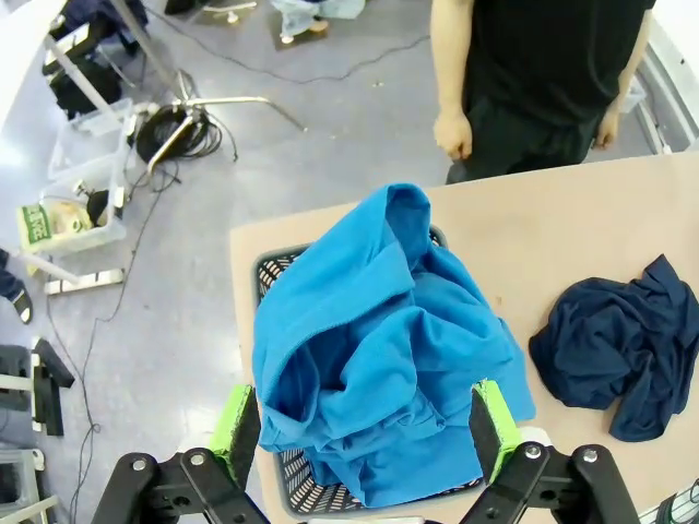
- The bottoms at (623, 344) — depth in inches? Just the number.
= 17.5
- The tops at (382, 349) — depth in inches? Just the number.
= 11.0
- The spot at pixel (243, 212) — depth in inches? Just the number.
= 61.9
